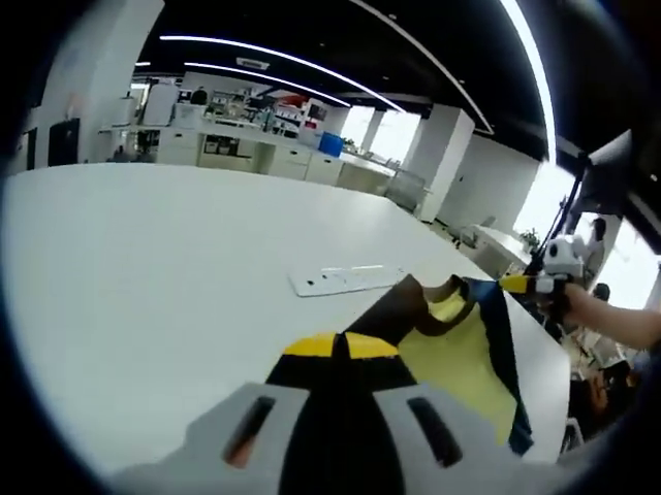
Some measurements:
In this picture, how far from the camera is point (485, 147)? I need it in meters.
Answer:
3.817
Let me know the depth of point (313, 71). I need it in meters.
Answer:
4.337
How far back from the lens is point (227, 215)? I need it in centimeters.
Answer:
42.5
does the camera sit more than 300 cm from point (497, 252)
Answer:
no
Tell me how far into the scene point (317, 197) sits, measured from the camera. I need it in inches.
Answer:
28.6
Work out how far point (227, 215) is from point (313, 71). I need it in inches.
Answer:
231.4
